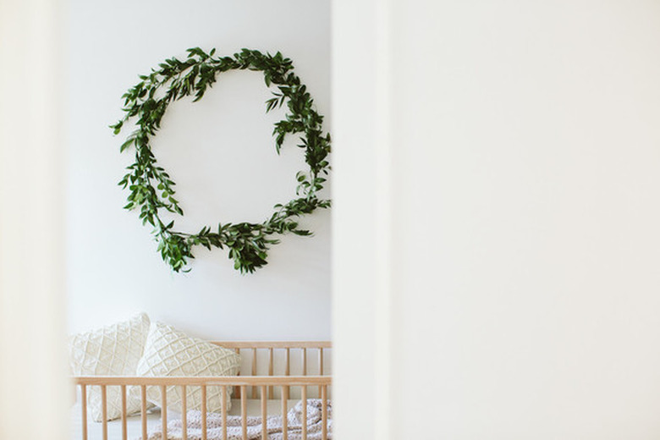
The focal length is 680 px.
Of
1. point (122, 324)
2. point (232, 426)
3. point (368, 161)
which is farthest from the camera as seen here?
point (122, 324)

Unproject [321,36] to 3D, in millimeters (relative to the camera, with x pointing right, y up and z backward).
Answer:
(-38, 866, -3234)

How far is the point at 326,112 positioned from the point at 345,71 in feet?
6.22

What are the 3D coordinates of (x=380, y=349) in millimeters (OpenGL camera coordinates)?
(99, -254, -1346)

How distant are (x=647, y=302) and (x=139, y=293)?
2.42 m

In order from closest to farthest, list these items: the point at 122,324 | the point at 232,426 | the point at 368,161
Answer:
the point at 368,161
the point at 232,426
the point at 122,324

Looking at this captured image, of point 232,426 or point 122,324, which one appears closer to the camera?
point 232,426

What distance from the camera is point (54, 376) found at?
127 centimetres

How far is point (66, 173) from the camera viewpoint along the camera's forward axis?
133 centimetres

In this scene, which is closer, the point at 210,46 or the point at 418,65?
the point at 418,65

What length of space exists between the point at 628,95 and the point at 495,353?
58 centimetres

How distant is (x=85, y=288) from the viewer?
3.24m

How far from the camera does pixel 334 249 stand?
135 cm

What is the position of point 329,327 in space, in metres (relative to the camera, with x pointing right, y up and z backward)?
(0.00, -0.51, -3.23)

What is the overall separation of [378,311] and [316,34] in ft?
7.14

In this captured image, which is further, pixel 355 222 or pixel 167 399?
pixel 167 399

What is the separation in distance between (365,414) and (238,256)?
188cm

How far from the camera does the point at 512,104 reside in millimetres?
1360

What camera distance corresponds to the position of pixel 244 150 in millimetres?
3223

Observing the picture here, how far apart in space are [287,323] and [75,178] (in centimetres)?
122

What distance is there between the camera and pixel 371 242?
4.43ft

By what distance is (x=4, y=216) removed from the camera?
128 centimetres

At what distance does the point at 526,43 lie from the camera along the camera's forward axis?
4.48 feet
